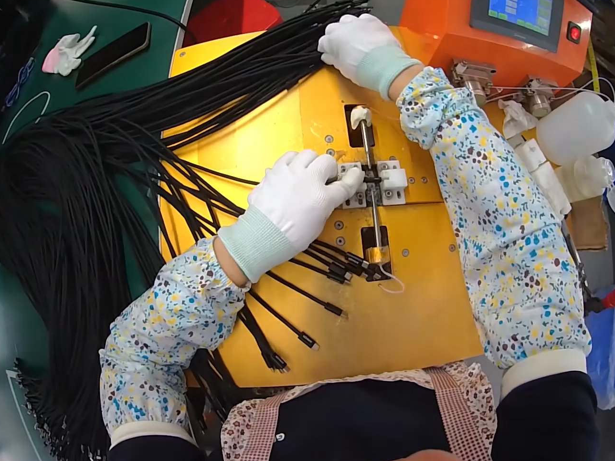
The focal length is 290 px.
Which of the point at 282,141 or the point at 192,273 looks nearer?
the point at 192,273

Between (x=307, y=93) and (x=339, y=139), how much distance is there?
0.253 feet

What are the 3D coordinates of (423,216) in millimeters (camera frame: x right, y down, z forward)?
(135, -18, 323)

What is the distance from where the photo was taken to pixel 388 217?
321 mm

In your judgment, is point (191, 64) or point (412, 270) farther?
point (191, 64)

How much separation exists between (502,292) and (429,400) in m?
0.12

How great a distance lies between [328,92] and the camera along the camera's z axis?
0.34 meters

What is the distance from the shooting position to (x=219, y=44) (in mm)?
358

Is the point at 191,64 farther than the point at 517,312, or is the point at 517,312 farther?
the point at 191,64

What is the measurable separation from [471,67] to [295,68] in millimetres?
220

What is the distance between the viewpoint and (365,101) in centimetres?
34.3

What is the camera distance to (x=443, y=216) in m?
0.32

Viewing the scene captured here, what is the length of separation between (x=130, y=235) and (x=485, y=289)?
0.40 metres

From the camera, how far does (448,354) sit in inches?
11.99

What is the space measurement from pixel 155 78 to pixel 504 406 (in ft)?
1.82

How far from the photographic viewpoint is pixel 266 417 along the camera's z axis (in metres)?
0.24

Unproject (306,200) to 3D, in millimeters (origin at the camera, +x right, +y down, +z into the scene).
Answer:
(-1, -24, 233)

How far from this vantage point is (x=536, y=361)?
147mm

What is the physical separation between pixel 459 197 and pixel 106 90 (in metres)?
0.52

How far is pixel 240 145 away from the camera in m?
0.34

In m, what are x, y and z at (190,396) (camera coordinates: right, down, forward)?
(-0.148, 0.202, 0.301)

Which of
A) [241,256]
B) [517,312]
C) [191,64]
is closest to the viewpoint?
[517,312]

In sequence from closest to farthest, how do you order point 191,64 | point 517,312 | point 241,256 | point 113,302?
point 517,312 < point 241,256 < point 113,302 < point 191,64
